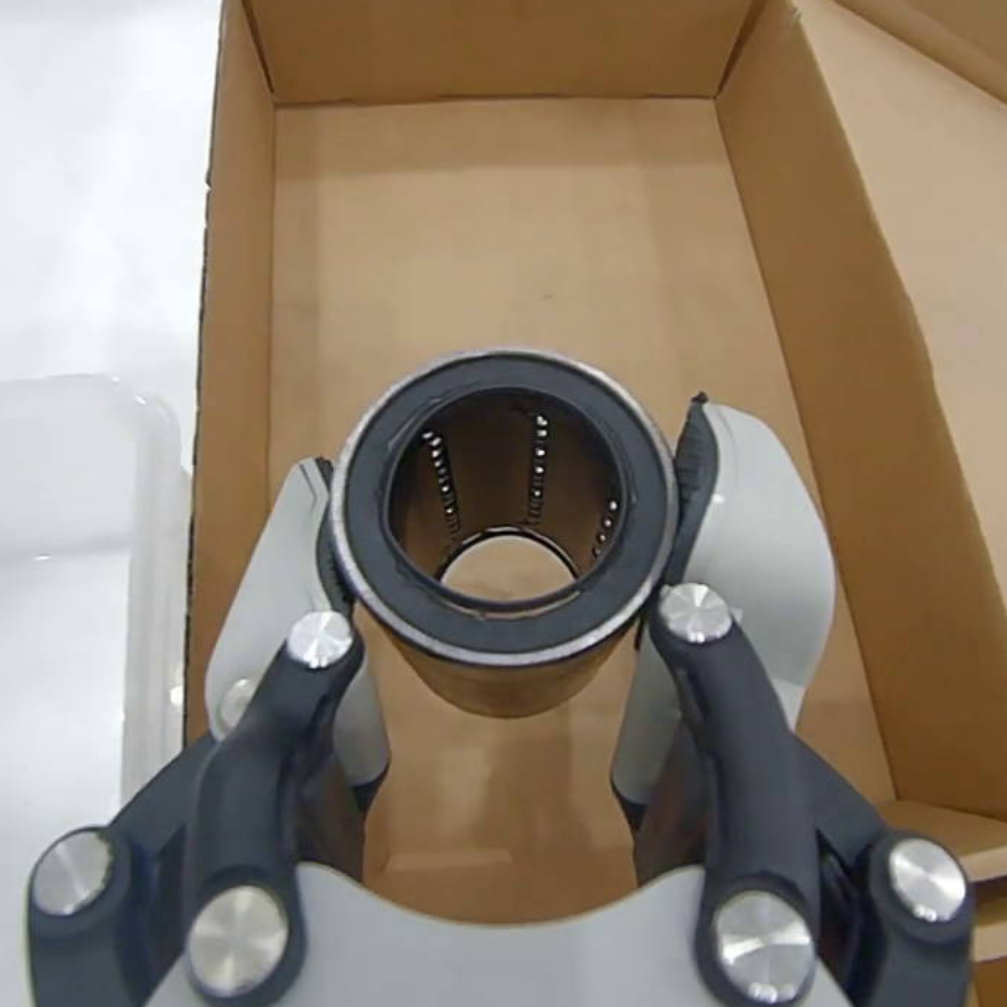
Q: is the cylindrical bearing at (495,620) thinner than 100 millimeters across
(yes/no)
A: Yes
